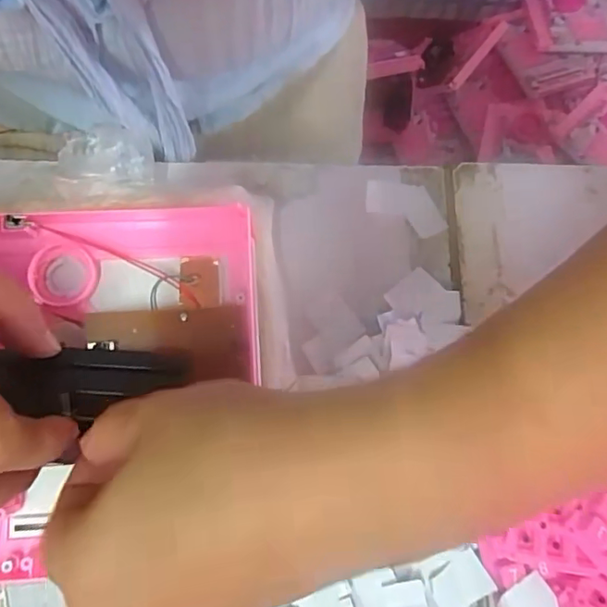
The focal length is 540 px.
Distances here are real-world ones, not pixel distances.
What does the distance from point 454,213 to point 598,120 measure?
0.670 m

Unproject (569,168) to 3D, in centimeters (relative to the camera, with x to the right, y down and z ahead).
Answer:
(16.0, -8.4, 33.1)

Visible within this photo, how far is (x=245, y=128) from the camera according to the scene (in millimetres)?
385

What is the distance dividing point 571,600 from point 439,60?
2.884 feet

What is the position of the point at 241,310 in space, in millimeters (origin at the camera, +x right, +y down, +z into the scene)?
(-30, 2, 259)

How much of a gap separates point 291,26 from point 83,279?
0.160 metres

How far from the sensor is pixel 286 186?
0.315 meters

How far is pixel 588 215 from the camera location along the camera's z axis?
32.7cm

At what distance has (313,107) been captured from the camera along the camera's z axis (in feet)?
1.338

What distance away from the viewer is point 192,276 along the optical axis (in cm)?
26.7

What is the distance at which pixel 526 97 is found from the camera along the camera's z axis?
0.859 m

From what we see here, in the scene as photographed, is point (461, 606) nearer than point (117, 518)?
No

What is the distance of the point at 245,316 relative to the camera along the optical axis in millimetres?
258

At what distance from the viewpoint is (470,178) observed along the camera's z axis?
0.314 meters

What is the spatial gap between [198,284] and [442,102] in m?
0.804

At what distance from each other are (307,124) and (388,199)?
0.124 meters

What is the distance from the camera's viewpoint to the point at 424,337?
301 millimetres

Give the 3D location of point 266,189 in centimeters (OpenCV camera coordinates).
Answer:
(-2.2, -6.9, 31.3)

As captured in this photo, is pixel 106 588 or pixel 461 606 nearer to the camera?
pixel 106 588

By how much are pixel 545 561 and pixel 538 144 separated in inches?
28.83
